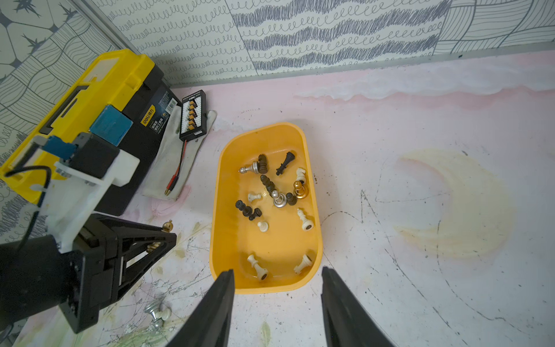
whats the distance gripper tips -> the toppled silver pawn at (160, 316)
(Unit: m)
about 0.352 m
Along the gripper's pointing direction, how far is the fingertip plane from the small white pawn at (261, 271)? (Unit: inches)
about 5.4 in
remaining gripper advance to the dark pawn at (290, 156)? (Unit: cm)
about 27.9 cm
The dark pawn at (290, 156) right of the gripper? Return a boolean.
true
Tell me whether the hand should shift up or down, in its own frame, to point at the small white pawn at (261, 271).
down
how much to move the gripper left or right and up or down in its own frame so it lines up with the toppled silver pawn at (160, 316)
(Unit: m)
left: 0.194 m, down: 0.266 m
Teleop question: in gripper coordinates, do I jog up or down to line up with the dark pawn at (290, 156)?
down
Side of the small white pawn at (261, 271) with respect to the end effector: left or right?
left
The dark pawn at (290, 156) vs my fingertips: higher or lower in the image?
higher
